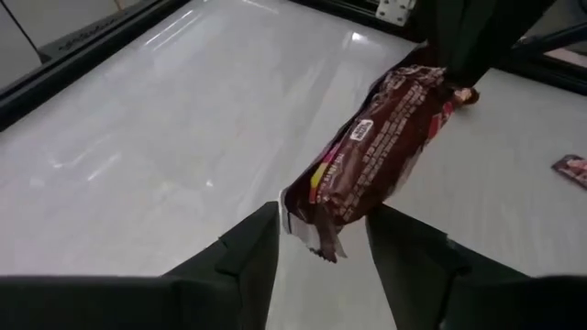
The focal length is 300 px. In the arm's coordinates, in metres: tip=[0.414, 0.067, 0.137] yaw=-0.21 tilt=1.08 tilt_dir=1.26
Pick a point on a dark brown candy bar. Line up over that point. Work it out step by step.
Dark brown candy bar: at (376, 156)
Going straight down, the gripper lands at: (323, 220)
Offset right in the image ≈ 0.009 m
Offset up in the image ≈ 0.005 m
Image right, in the arm's axes = (cos(yaw), sin(yaw)) = (cos(-0.21), sin(-0.21)) = (0.978, -0.208)
Image up, in the arm's axes = (-sin(yaw), cos(yaw)) = (0.208, 0.978)
Move = offset right × image right + offset up × image up = 0.009 × (0.978, -0.208) + 0.005 × (0.208, 0.978) = (0.010, 0.003) m
Goal = tip + move = (0.414, 0.067) + (0.010, 0.003) = (0.424, 0.070) m
Distance to move = √(0.010² + 0.003²) = 0.010 m
Lined up before the move (within 0.02 m)? 0.010 < 0.02, so yes
